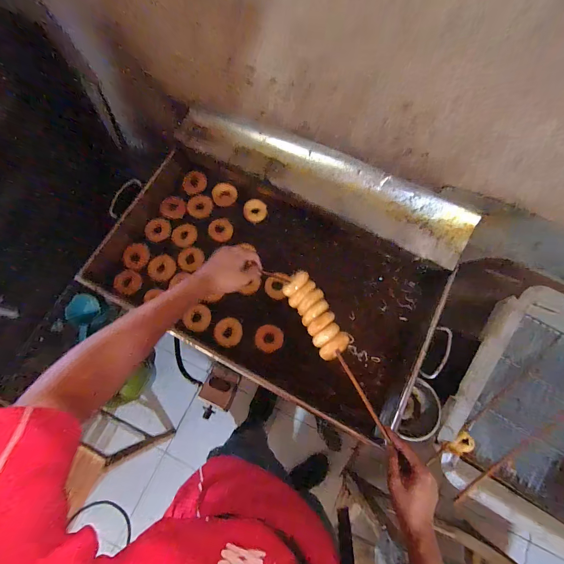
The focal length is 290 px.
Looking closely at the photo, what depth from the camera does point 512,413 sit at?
72.3cm

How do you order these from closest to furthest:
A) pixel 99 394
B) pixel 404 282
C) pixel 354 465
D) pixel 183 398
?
1. pixel 99 394
2. pixel 404 282
3. pixel 354 465
4. pixel 183 398

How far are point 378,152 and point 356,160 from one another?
67mm

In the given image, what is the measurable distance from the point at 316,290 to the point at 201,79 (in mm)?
660

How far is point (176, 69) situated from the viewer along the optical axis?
79.2cm

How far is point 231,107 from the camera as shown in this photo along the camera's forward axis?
0.78 meters

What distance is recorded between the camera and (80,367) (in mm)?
392

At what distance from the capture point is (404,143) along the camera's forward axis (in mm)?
630

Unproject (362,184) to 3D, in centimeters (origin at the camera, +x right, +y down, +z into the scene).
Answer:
(20.8, -25.2, 76.2)

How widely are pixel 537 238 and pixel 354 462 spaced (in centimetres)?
110.4

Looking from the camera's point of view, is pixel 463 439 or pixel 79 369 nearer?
pixel 79 369

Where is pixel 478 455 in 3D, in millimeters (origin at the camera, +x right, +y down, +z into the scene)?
(471, 417, 705)

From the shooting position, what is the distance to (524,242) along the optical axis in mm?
717

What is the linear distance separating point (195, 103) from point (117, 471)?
142.8cm

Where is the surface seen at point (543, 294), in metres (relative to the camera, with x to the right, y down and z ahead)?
(0.603, 0.028, 0.677)

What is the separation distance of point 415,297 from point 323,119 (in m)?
0.50

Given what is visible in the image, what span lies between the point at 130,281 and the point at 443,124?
832mm

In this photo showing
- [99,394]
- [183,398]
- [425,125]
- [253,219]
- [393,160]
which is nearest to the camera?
[99,394]

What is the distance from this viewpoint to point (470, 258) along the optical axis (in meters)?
0.82

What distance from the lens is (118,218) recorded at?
2.546 feet

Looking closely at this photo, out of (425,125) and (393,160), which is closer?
(425,125)

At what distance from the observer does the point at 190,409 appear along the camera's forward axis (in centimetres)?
145.1

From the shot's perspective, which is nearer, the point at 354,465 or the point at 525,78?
the point at 525,78
